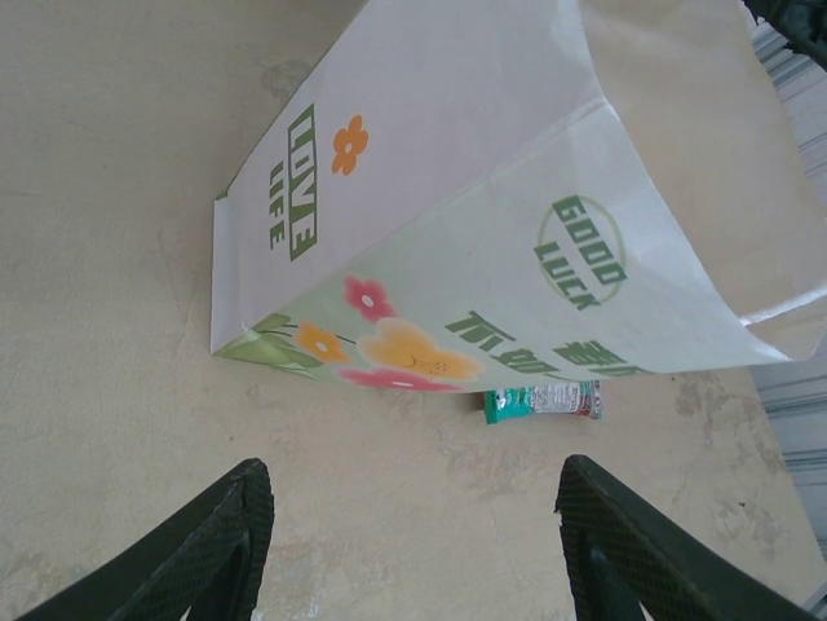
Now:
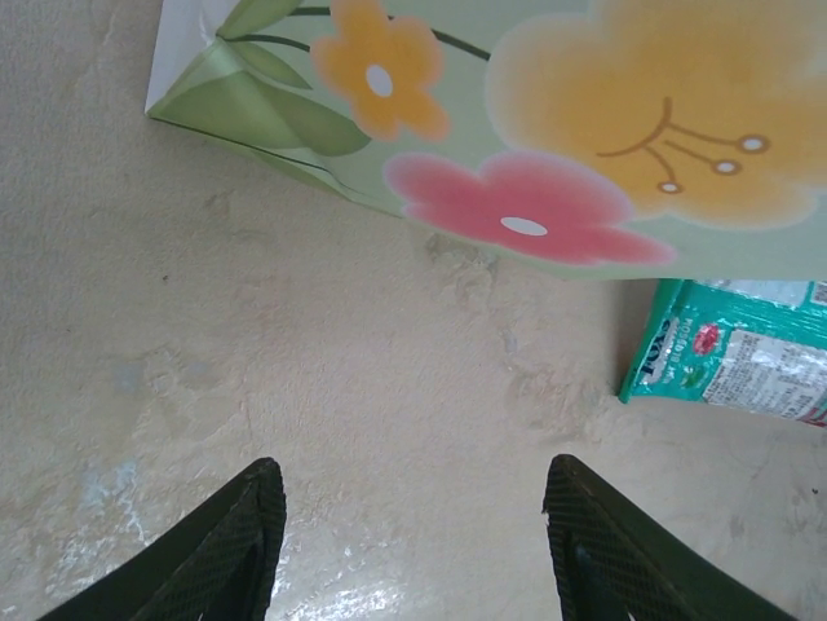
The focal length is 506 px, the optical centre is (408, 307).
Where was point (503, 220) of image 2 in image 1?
[392, 383]
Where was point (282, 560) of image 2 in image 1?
[316, 592]
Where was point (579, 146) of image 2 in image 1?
[397, 364]
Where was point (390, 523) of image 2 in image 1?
[381, 563]
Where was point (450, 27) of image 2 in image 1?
[341, 334]
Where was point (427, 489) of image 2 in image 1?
[401, 539]
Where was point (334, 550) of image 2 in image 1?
[347, 584]
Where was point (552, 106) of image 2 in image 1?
[382, 355]
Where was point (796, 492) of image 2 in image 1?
[723, 506]
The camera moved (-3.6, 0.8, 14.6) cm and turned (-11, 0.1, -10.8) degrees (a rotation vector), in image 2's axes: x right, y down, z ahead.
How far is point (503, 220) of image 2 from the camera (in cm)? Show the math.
In image 1: (392, 383)
Lens distortion: small
With the camera's turn undone = (392, 383) rotated by (11, -0.1, 10.8) degrees = (387, 281)
Parallax in x = 387 - 503 = -116 px
Pixels from centre = 387 - 408 = -21 px
Depth = (focal length × move right - pixels from centre × move ahead) / parallax = (506 × (-3.6) - (-21) × 14.6) / (-116) = (-1821.6 - (-306.6)) / (-116) = -1515 / (-116) = 13.1 cm
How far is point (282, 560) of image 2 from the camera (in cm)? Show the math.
In image 1: (316, 592)
Lens distortion: small
With the camera's turn undone = (316, 592) rotated by (11, -0.1, 10.8) degrees = (283, 456)
Parallax in y = 456 - 560 = -104 px
Pixels from centre = 456 - 307 = 149 px
Depth = (focal length × move down - pixels from centre × move ahead) / parallax = (506 × 0.8 - 149 × 14.6) / (-104) = (404.8 - 2175.4) / (-104) = -1770.6 / (-104) = 17.0 cm
